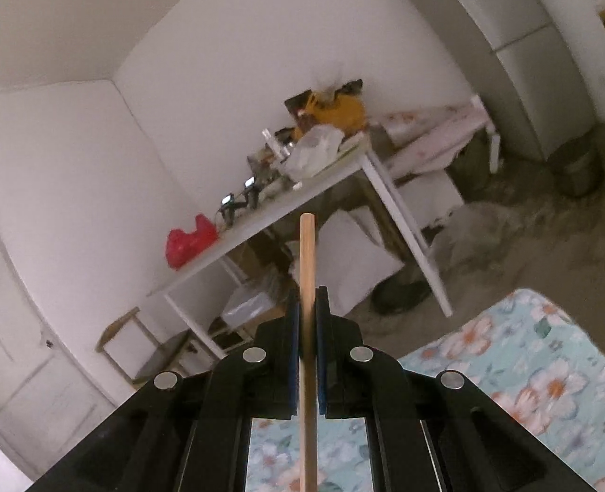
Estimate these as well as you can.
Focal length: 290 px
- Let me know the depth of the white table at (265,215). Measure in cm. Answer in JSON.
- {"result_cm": 95}
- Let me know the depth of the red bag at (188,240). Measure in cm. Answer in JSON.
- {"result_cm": 126}
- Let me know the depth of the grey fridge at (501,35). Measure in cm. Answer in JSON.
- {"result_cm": 94}
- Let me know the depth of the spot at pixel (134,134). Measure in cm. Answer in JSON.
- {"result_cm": 213}
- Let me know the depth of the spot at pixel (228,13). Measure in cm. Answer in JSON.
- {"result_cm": 163}
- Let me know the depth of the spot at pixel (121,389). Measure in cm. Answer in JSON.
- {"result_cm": 129}
